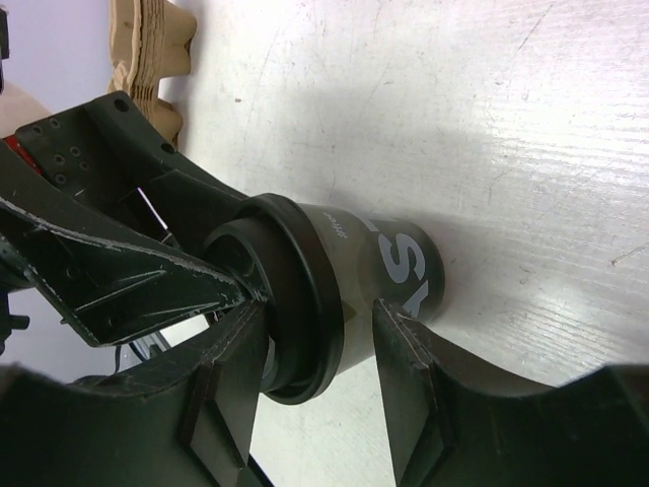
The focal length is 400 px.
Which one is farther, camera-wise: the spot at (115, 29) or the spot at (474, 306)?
spot at (115, 29)
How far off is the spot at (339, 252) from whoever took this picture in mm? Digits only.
154
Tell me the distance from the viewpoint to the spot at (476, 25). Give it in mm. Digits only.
187
